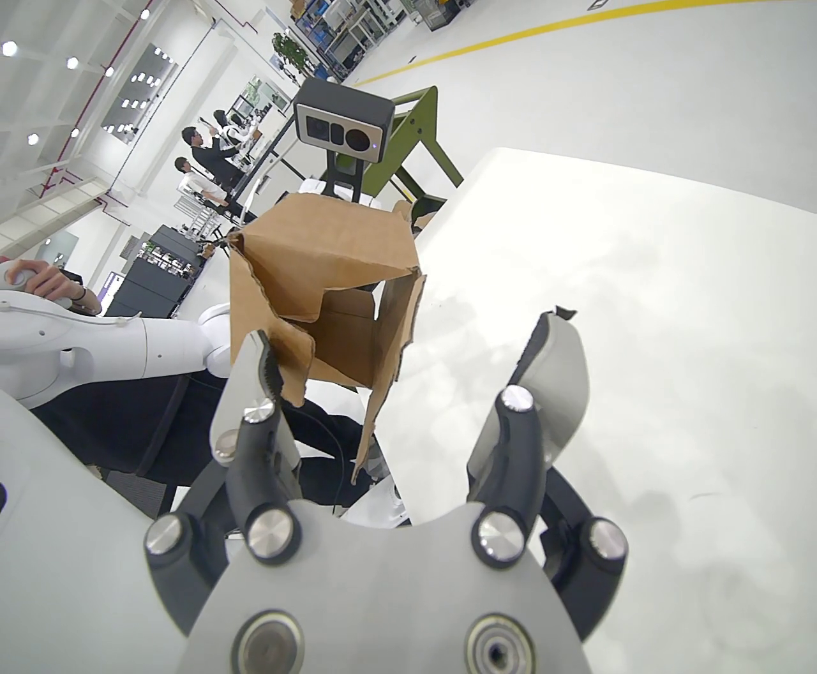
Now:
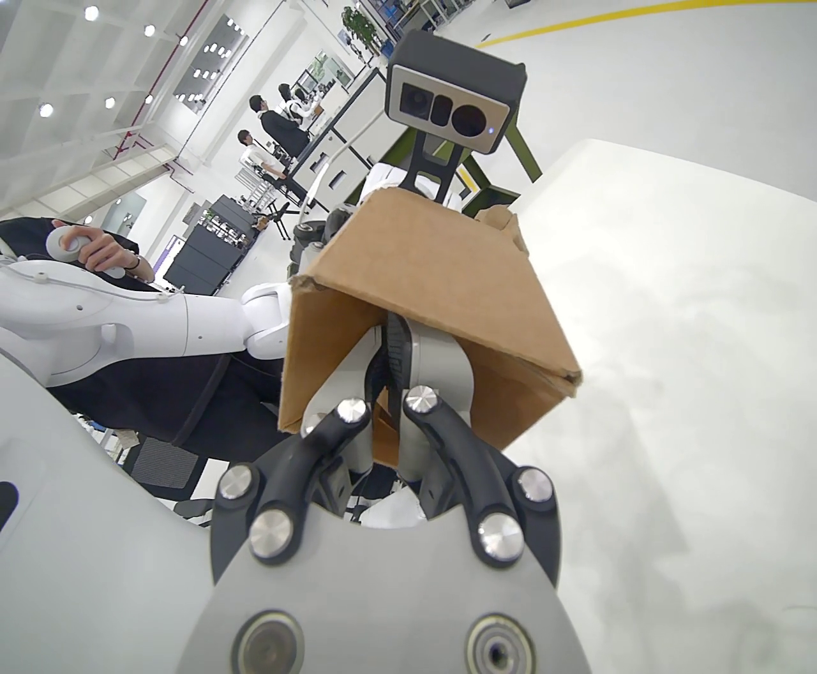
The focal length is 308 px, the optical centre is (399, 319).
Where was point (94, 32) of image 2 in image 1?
[12, 67]
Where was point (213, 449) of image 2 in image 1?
[181, 475]
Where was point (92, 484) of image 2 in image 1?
[74, 484]
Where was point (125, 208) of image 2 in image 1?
[55, 248]
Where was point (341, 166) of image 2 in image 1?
[285, 187]
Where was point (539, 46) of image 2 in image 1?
[458, 66]
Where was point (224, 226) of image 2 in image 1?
[167, 257]
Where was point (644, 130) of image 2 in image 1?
[557, 136]
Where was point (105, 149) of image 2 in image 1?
[30, 188]
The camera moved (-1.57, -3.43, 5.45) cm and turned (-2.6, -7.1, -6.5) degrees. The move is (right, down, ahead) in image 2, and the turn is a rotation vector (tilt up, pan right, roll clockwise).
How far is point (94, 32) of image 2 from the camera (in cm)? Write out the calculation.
In image 1: (12, 67)
Lens distortion: too large to triangulate
Estimated depth ~ 302.4 cm
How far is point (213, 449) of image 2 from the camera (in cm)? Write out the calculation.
In image 1: (181, 475)
Lens distortion: small
Without the rotation = (181, 475) rotated by (2.6, 7.1, 6.5) degrees = (224, 426)
Shift in y = 426 - 449 = -23 px
Pixels from centre = 426 - 319 = 107 px
Depth = (focal length * move down - pixels from centre * move ahead) / shift = (308 * (-3.43) - 107 * 5.45) / (-23) = (-1056.44 - 583.15) / (-23) = -1639.59 / (-23) = 71.3 cm
